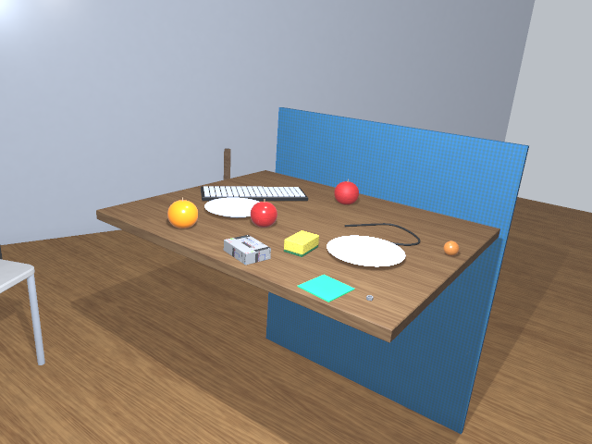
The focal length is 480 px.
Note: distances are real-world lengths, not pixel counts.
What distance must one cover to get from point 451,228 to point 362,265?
18.71 inches

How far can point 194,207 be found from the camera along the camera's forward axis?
4.334ft

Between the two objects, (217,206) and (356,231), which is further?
(217,206)

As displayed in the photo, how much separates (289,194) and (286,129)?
0.473 metres

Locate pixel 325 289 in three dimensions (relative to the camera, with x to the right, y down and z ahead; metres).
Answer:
(0.063, 0.146, 1.049)

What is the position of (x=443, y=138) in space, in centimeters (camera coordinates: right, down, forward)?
(50.3, -28.5, 164.5)

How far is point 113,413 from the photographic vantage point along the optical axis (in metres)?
1.850

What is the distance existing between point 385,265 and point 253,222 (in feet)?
1.342

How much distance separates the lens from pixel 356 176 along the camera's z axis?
188.0 centimetres

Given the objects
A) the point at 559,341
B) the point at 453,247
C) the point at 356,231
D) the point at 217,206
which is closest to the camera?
the point at 453,247

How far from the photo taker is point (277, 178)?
1913 millimetres

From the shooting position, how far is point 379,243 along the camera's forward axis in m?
1.301

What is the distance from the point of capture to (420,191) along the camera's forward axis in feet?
5.705

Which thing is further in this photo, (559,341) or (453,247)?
(559,341)

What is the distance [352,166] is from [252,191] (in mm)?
438

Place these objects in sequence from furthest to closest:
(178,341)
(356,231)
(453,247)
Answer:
(178,341) → (356,231) → (453,247)

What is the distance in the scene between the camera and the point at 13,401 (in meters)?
1.873

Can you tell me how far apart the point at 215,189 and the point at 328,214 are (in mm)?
408

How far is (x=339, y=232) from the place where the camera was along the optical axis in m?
1.392

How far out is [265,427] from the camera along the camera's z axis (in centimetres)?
183.7

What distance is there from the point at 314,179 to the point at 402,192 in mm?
390

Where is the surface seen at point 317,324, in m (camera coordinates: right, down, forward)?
(0.098, 0.461, 2.178)

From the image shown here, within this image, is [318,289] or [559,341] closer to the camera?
[318,289]
